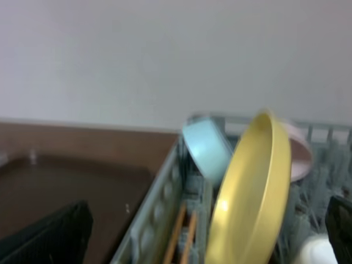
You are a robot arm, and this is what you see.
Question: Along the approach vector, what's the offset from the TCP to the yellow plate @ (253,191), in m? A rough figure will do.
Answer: 0.16

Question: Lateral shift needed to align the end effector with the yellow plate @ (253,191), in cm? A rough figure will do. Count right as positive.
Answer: +6

